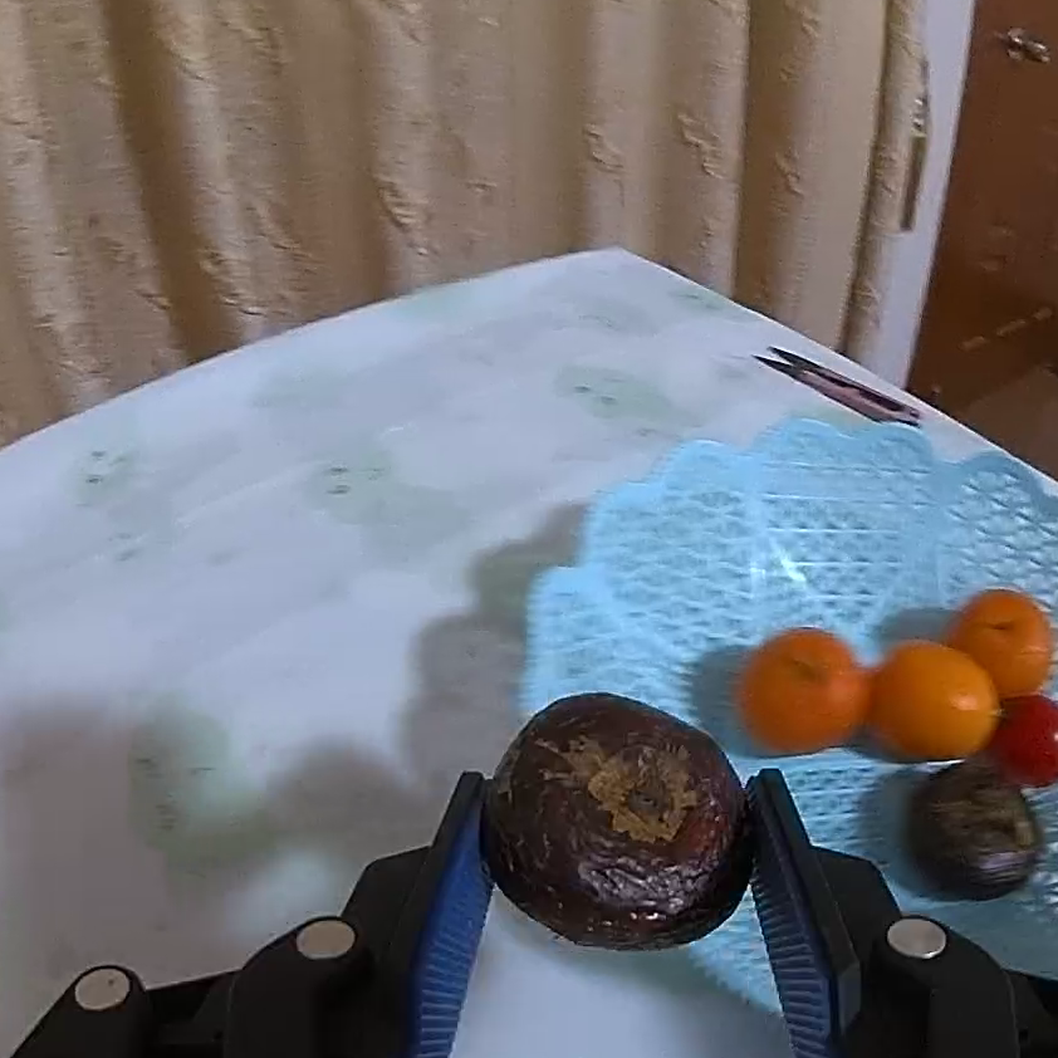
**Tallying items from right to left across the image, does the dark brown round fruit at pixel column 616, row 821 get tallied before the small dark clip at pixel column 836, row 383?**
No.

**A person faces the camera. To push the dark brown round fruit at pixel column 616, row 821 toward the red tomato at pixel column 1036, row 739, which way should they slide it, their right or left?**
Left.

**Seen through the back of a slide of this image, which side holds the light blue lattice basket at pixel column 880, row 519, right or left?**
Left.

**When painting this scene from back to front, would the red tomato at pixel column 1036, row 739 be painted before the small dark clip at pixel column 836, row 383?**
No.

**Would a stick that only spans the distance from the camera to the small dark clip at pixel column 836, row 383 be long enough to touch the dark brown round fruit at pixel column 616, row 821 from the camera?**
Yes.

